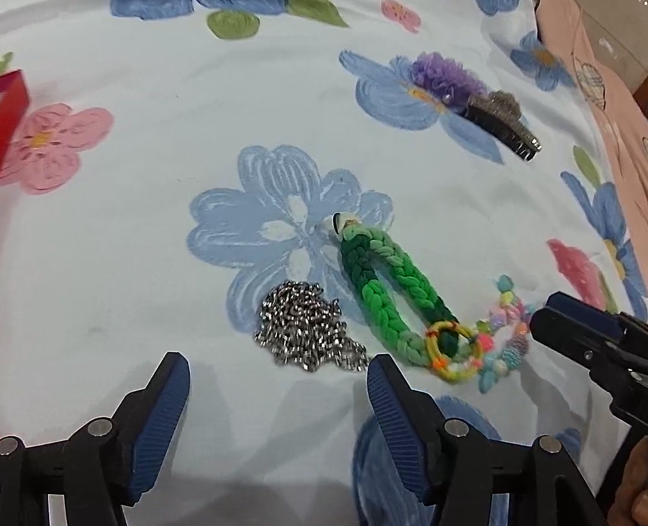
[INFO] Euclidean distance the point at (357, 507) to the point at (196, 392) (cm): 7.2
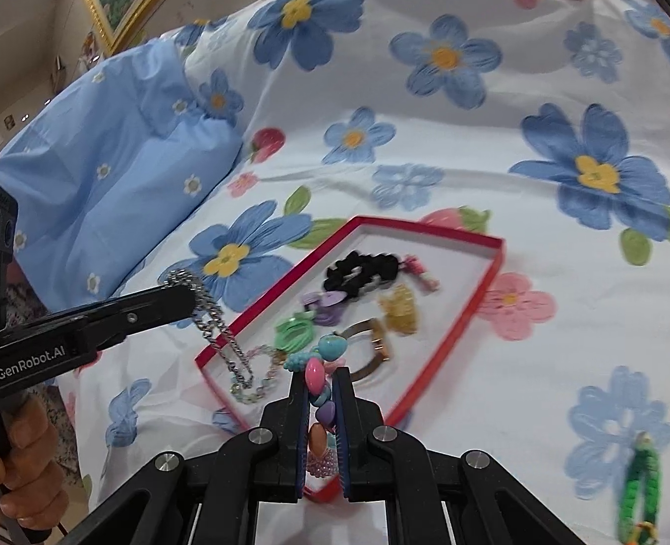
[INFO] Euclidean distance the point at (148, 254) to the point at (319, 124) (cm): 46.1
